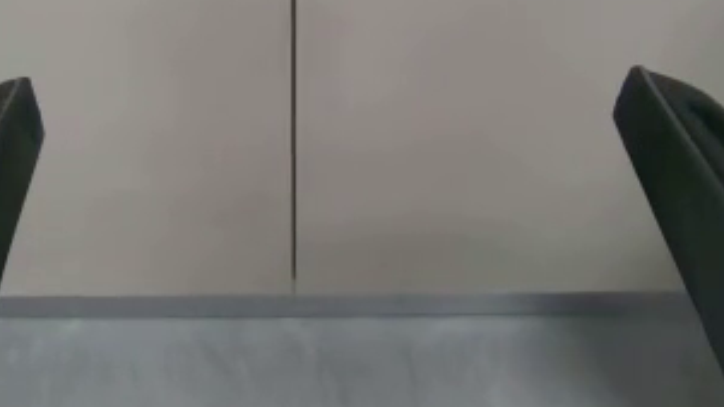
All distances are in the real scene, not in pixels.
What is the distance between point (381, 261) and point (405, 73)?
7.77 inches

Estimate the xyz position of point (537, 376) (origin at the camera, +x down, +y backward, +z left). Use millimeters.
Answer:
(162, -786, -163)

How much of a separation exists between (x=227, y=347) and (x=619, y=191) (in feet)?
1.26

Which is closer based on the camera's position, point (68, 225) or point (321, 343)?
point (68, 225)

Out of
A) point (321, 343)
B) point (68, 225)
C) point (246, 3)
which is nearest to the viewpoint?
point (246, 3)

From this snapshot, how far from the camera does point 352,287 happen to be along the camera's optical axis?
0.69 m

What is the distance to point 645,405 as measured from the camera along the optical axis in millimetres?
784

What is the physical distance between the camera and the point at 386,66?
1.696 ft

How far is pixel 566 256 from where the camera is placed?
693 mm

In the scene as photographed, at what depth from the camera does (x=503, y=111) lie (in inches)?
22.09

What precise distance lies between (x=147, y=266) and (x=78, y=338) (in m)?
0.17

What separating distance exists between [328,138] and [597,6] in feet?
0.65

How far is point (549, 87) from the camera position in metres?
0.55

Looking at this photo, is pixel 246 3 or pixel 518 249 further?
pixel 518 249

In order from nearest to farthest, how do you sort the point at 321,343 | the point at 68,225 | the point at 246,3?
the point at 246,3
the point at 68,225
the point at 321,343

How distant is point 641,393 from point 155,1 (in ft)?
1.92

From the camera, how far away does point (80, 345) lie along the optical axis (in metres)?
0.75

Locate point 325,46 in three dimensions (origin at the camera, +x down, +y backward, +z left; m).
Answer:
(-0.101, -0.499, 0.024)

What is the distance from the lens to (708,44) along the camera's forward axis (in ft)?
1.76

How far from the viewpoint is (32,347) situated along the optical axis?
74.7 centimetres

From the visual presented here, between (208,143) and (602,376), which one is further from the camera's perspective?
(602,376)

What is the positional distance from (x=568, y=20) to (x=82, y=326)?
53.8 cm

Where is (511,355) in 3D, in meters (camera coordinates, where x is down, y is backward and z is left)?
(0.143, -0.794, -0.140)
